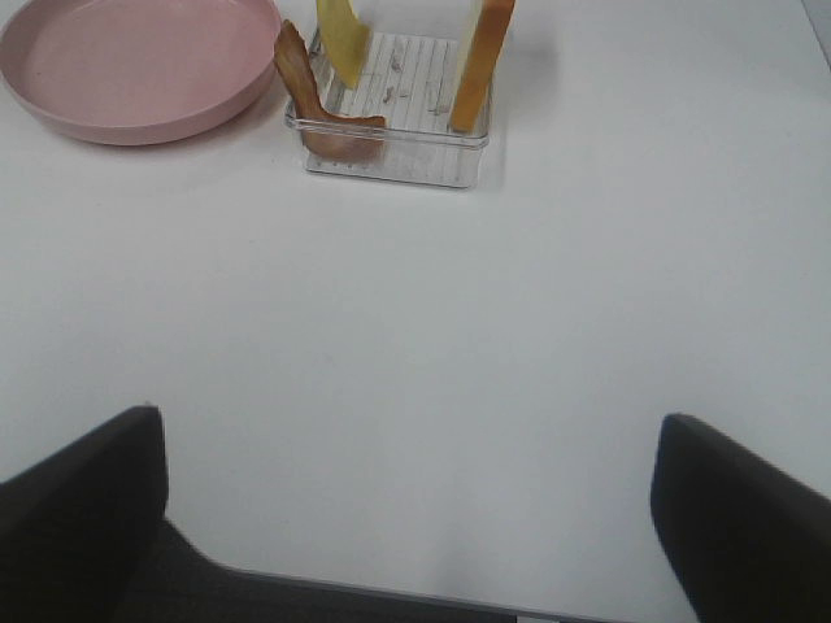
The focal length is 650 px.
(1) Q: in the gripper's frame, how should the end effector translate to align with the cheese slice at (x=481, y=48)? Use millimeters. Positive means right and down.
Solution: [49, -67]
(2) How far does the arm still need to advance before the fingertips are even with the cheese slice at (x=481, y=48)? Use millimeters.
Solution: 344
